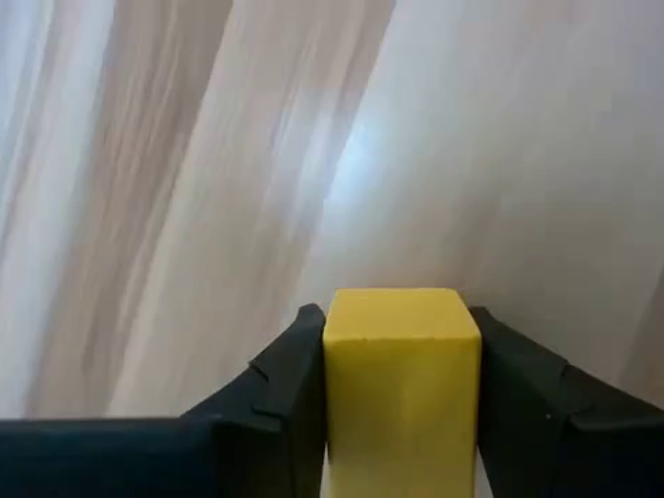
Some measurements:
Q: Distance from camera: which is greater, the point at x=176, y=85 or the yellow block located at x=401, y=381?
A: The point at x=176, y=85.
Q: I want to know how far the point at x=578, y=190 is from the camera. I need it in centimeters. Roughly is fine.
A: 11 cm.
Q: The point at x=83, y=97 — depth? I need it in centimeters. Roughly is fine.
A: 13 cm.
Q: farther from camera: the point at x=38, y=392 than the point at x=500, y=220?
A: Yes.
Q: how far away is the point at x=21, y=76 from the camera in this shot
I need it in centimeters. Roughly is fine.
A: 14 cm.
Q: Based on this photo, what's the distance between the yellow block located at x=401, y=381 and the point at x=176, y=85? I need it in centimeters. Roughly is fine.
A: 10 cm.
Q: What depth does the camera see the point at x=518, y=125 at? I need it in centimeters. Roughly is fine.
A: 11 cm.
